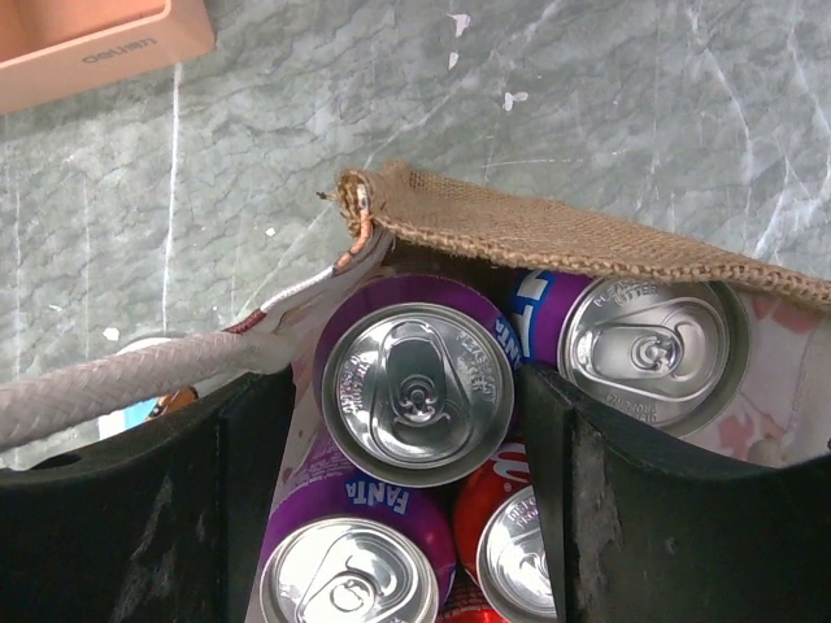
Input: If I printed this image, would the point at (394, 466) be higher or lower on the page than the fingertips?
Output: lower
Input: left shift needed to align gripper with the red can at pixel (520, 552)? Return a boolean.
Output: false
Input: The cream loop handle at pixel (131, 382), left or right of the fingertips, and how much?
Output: 4.4 cm to the left
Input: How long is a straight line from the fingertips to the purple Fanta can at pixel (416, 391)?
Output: roughly 1.2 cm
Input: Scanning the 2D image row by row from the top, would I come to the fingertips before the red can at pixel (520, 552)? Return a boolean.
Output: true
